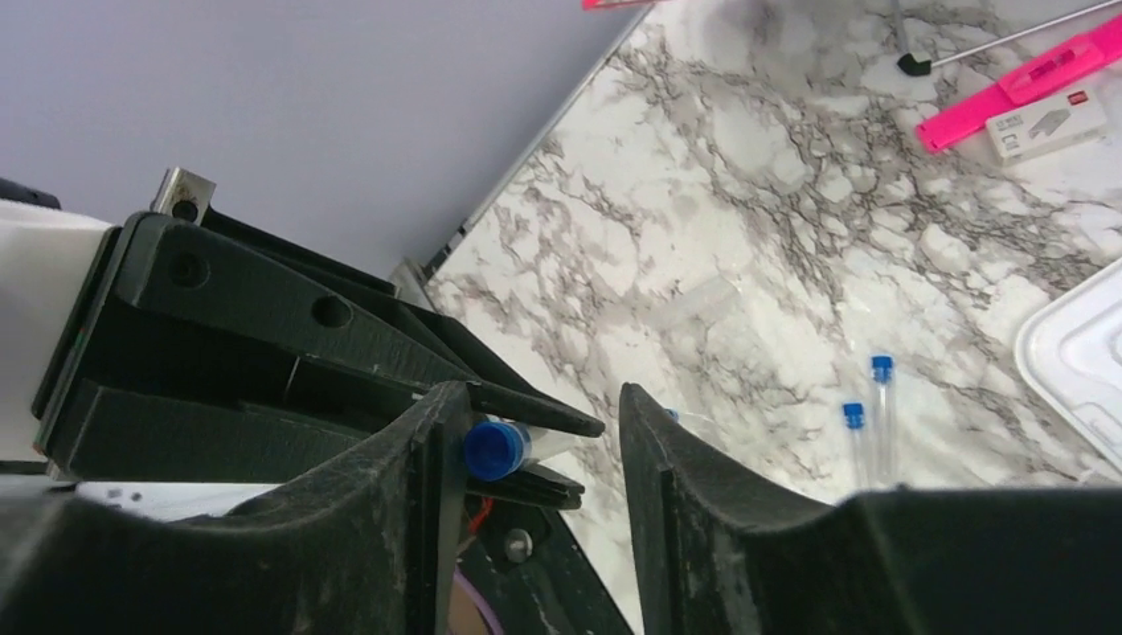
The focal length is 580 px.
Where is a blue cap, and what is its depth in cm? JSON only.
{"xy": [492, 439], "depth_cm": 13.5}
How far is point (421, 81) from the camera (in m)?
0.58
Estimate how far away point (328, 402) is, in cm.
16.0
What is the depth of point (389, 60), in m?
0.55
